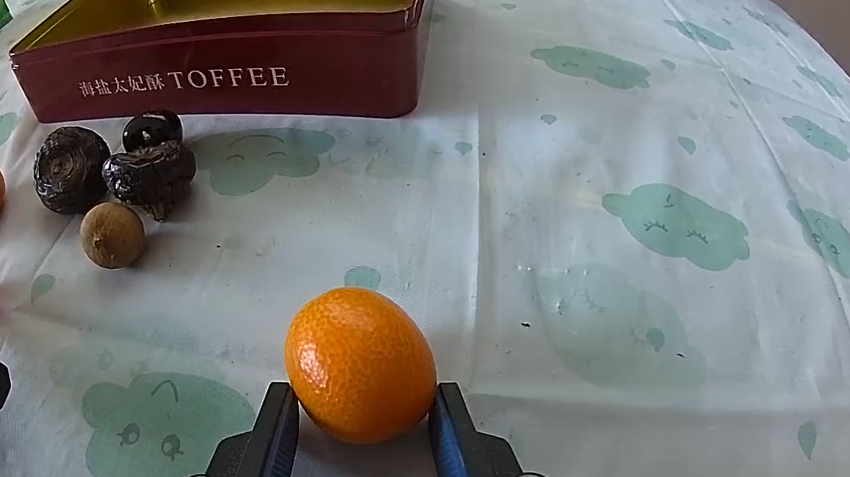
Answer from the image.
**Given the orange fruit at (358, 363) and the dark wrinkled fruit at (69, 160), return the one closer to the camera.**
The orange fruit.

**Grasp planning: width of the orange fruit at (358, 363)?**
0.033 meters.

